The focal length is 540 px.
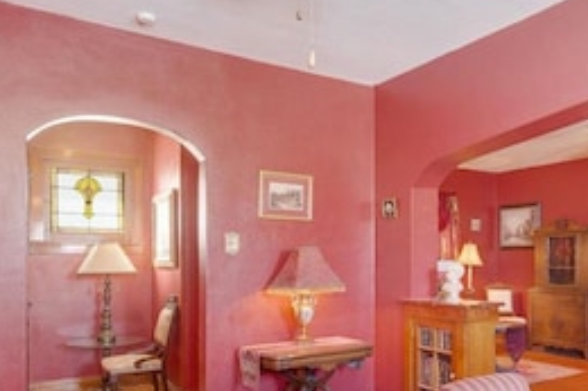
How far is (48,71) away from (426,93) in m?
2.40

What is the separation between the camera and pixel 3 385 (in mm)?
3215

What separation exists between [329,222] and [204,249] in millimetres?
984

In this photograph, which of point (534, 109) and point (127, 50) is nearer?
point (534, 109)

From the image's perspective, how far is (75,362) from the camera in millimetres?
5730

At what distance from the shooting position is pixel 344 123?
4.38 metres

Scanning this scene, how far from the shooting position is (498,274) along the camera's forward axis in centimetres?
801

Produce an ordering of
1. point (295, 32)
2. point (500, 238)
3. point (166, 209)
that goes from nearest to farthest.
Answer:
point (295, 32) < point (166, 209) < point (500, 238)

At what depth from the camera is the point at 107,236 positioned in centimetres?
609

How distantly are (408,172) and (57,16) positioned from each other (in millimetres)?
2409

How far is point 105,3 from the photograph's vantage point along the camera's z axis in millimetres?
3406

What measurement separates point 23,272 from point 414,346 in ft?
8.46

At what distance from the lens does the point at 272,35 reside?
3654 millimetres

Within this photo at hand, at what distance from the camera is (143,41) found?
3788 mm

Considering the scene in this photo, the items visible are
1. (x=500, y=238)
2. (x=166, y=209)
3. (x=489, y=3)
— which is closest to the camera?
(x=489, y=3)

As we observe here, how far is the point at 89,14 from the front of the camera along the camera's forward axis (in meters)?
3.57

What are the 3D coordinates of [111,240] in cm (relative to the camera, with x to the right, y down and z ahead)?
(-183, 53, 607)

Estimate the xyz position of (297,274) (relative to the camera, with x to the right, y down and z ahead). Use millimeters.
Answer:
(57, 563, 3709)

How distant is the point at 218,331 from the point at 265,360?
45 centimetres

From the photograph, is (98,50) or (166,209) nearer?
(98,50)

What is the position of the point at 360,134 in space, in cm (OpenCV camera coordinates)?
(59, -47, 443)

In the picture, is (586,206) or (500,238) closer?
(586,206)

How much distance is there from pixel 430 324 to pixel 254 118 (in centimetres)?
195
